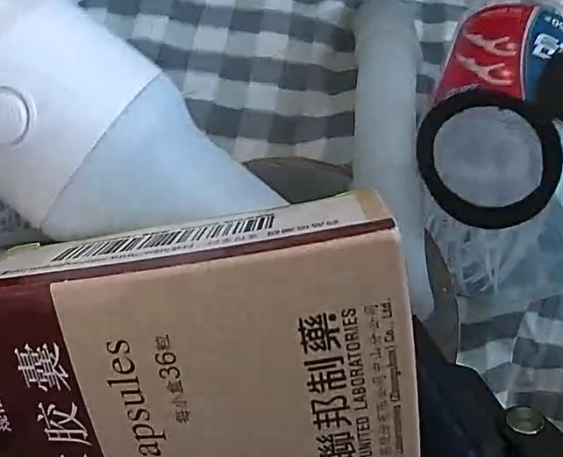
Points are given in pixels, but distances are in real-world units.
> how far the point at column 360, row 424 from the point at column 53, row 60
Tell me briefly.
approx 80 mm
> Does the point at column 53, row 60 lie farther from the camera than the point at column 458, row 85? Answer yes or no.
No
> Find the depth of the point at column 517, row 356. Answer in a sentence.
It's about 171 mm away.
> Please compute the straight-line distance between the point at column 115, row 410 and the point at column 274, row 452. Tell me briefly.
Somewhere around 25 mm.
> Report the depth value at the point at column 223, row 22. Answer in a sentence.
It's about 164 mm away.
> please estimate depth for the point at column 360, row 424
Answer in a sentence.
That's 78 mm.
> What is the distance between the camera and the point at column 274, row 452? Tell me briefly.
About 79 mm from the camera.
